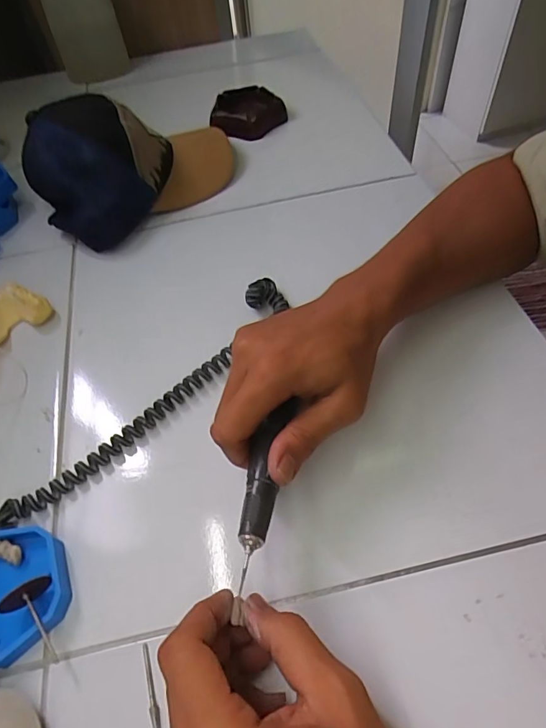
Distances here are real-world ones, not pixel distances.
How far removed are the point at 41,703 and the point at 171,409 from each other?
19.6cm

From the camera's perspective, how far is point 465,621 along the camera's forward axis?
25.7 cm

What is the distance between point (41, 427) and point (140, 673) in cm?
19.9

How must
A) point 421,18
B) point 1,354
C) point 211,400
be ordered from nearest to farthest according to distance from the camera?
1. point 211,400
2. point 1,354
3. point 421,18

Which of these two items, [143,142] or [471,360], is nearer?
[471,360]

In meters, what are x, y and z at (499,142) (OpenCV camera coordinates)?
(1.010, -0.987, 2.021)

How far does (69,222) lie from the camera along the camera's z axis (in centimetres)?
47.6

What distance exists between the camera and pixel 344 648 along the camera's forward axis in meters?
0.26

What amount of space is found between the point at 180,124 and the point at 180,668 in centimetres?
95.3

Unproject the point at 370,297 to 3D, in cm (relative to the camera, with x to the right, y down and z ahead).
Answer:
(6.7, -4.6, 30.7)

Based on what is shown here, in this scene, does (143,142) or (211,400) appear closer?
(211,400)

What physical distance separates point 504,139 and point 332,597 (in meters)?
2.32

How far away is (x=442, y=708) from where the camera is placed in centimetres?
23.5

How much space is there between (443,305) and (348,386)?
153 mm

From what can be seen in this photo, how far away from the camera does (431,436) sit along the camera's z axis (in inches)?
13.13

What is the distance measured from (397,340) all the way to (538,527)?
161 millimetres

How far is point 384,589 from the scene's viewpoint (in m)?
0.27

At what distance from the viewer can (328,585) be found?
0.905 feet

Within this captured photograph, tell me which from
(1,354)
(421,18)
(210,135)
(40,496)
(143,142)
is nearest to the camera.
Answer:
(40,496)

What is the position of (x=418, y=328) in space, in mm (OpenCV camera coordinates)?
(119, -29, 369)

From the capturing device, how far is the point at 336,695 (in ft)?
0.64

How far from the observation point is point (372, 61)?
3.562ft

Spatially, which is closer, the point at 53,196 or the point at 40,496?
the point at 40,496
